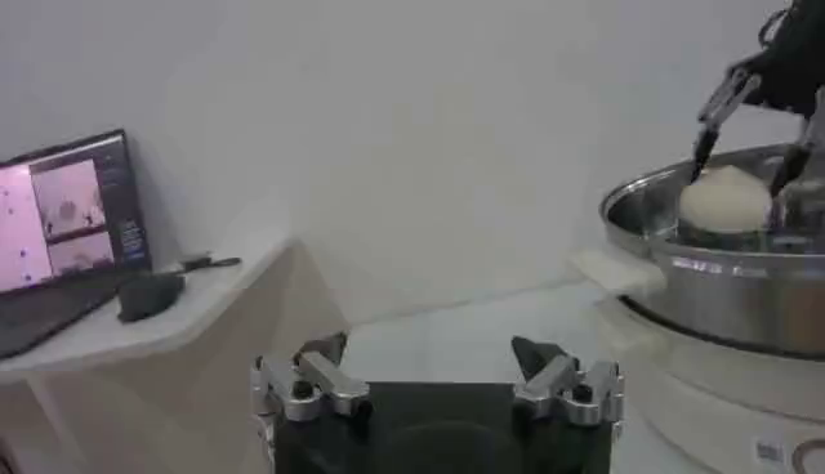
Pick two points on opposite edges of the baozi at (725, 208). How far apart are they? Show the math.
Real size ≈ 6.9 cm
Opposite edges: (725, 166), (725, 232)
Apparent size = 232 - 166 = 66 px
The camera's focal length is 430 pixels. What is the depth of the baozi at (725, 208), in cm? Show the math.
Distance from the camera = focal length × real size / apparent size = 430 × 6.9 / 66 = 45.0 cm
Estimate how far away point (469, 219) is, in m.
0.74
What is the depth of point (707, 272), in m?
0.30
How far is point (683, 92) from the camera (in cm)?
64.4
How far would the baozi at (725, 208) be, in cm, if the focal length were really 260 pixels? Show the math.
Distance from the camera = focal length × real size / apparent size = 260 × 6.9 / 66 = 27.2 cm
